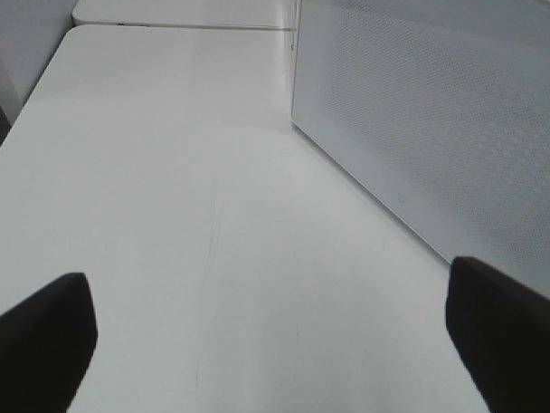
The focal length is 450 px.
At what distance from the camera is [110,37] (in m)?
0.68

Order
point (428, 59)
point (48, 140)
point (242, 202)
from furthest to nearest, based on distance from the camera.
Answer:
1. point (48, 140)
2. point (242, 202)
3. point (428, 59)

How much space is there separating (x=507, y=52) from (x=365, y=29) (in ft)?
0.43

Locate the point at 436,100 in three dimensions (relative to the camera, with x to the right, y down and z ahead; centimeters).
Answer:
(12.8, -8.4, 35.3)

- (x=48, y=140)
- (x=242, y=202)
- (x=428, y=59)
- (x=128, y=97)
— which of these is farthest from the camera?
(x=128, y=97)

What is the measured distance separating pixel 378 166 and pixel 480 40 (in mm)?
169

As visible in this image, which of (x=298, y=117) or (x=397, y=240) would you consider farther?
(x=298, y=117)

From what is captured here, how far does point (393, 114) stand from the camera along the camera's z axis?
0.40m

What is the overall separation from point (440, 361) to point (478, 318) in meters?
0.29

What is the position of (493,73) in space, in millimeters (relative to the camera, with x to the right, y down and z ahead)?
(148, -90, 303)

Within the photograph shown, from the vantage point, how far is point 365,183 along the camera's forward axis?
482 mm

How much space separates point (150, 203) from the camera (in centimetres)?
47.0

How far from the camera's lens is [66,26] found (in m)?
0.71

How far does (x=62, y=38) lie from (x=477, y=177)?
0.65 meters

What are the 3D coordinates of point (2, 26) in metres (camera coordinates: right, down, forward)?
(-0.326, -0.215, 0.528)

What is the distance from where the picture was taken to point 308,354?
0.37 m

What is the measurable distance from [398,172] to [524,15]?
0.18 meters

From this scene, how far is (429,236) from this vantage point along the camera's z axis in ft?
1.42

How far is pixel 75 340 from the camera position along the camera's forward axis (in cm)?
11.1

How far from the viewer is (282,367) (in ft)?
1.19

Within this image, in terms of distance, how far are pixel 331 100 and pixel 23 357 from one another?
418mm

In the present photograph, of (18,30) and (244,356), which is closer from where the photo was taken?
(244,356)
